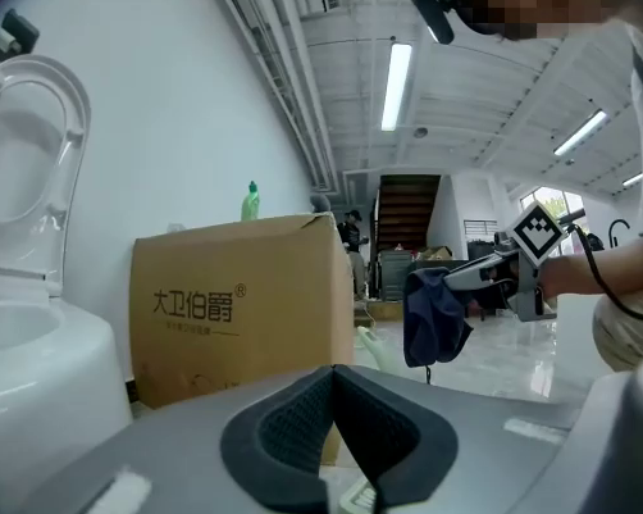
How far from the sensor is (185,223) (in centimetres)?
91.8

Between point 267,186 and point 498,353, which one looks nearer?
point 498,353

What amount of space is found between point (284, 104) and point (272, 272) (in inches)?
88.89

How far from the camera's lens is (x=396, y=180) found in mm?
3733

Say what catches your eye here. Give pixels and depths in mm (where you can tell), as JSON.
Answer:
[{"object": "brush handle", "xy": [369, 348]}, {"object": "cloth", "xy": [433, 314], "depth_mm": 256}]

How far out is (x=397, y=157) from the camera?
3091 mm

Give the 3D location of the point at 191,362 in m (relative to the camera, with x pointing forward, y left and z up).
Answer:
(0.467, 0.387, -0.300)

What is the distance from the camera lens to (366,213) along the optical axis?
4.842 metres

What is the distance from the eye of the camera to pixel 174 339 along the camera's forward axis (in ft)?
1.611

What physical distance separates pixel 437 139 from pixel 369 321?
316.8 cm

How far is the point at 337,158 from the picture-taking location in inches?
133.40

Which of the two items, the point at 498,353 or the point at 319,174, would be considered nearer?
the point at 498,353

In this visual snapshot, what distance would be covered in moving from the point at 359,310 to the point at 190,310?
2598 mm

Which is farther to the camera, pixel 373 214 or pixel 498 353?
pixel 373 214

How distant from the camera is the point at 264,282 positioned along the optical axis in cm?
46.5

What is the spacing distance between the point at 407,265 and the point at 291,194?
214.6 centimetres

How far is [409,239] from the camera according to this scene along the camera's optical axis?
4.710 metres

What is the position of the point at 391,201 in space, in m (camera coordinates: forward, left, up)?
(4.110, -1.547, 1.256)
